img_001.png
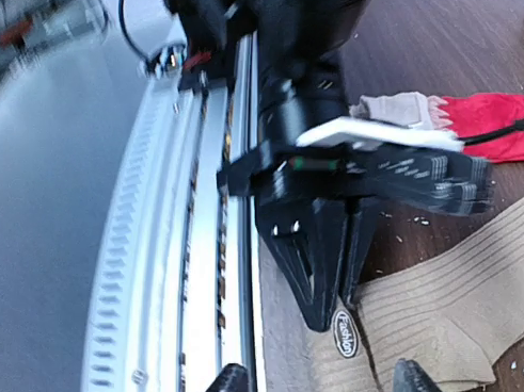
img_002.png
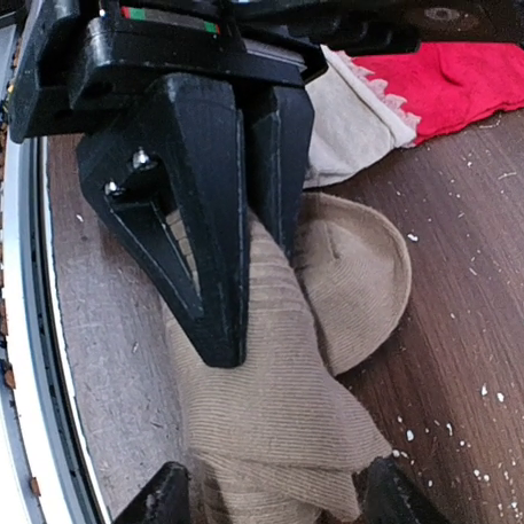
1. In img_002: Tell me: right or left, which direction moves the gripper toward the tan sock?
right
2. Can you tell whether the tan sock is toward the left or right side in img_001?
right
